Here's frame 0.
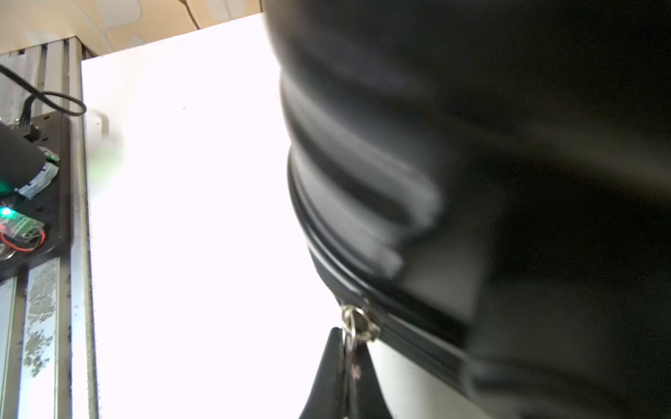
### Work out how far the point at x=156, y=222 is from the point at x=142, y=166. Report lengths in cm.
About 7.6 cm apart.

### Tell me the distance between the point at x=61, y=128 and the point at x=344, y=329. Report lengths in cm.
39.2 cm or so.

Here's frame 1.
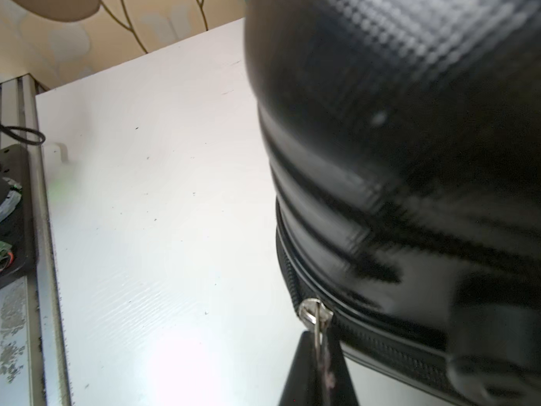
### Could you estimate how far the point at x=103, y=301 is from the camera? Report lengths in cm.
I'd estimate 25.2 cm.

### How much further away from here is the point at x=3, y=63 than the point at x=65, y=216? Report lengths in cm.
The gap is 19.1 cm.

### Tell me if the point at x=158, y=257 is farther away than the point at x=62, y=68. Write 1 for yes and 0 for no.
0

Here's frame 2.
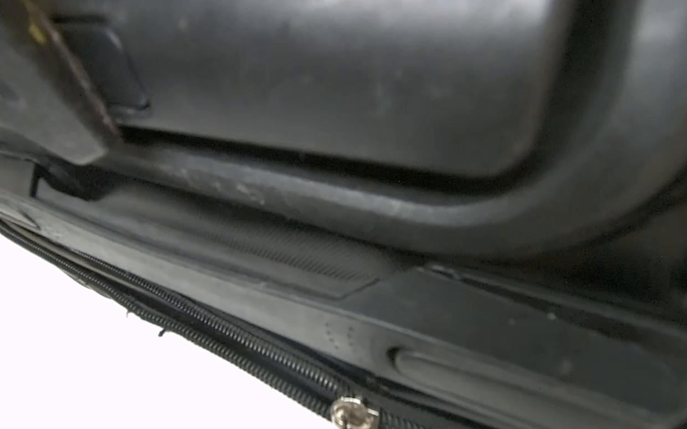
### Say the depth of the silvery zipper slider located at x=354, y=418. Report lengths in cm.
Roughly 10.0 cm from the viewpoint.

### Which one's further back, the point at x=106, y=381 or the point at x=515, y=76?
Farther: the point at x=106, y=381

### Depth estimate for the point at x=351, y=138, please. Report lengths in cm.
Roughly 5.8 cm.

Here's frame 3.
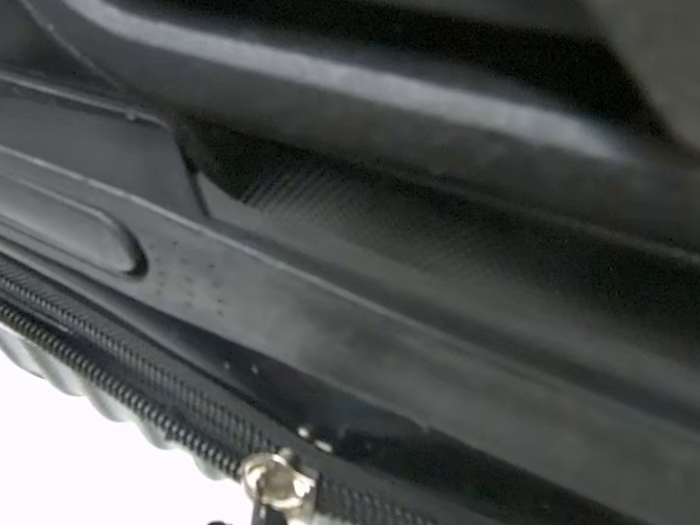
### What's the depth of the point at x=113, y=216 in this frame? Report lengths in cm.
Roughly 7.9 cm.

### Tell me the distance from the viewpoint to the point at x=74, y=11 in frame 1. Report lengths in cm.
The depth is 50.2 cm.

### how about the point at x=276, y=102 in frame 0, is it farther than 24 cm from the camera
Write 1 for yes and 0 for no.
1

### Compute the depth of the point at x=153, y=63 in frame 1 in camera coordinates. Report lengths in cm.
About 48.9 cm from the camera.

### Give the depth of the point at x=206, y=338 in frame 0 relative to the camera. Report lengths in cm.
17.3 cm.

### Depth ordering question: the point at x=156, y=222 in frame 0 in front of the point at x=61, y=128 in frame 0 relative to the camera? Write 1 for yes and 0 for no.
1

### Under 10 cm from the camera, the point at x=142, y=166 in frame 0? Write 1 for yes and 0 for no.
0

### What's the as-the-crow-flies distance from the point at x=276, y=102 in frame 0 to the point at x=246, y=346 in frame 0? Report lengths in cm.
Roughly 26.3 cm.

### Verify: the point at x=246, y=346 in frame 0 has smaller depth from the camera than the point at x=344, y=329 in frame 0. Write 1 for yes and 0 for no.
0

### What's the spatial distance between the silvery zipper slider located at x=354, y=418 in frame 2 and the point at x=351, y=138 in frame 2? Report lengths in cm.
approx 7.6 cm

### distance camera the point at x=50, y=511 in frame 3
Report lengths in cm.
Maybe 19.8 cm.

